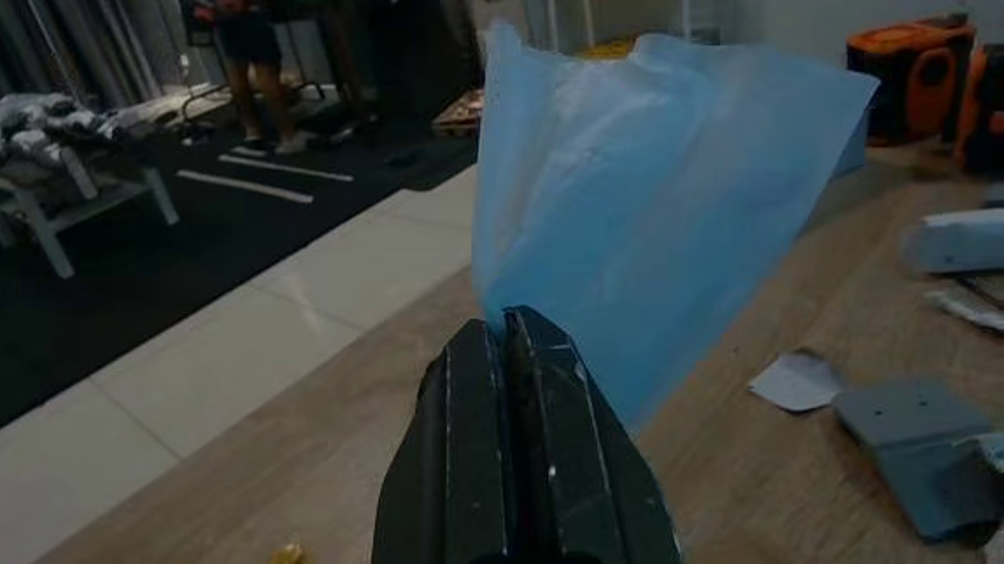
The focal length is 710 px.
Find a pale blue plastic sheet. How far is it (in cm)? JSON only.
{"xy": [650, 183], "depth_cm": 12.7}
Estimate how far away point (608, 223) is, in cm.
12.6
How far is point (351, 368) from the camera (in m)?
0.467
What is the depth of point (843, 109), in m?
0.121
